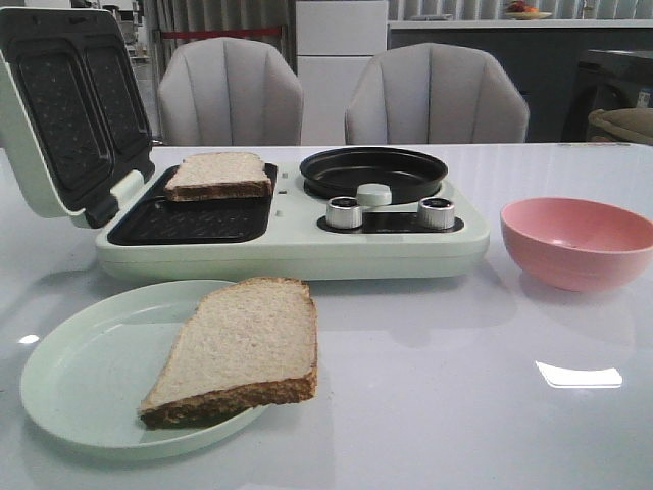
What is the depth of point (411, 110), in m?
1.404
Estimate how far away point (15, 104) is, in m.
0.373
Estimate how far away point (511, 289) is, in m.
0.474
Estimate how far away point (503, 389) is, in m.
0.347
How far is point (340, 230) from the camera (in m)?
0.447
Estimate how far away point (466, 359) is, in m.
0.378
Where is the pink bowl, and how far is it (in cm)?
(569, 243), 51.9 cm
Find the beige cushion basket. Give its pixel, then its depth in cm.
(635, 124), 155.9 cm
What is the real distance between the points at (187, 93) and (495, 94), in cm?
100.3
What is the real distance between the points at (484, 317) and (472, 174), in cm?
43.6
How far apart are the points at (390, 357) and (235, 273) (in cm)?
15.0
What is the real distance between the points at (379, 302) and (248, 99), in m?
1.493
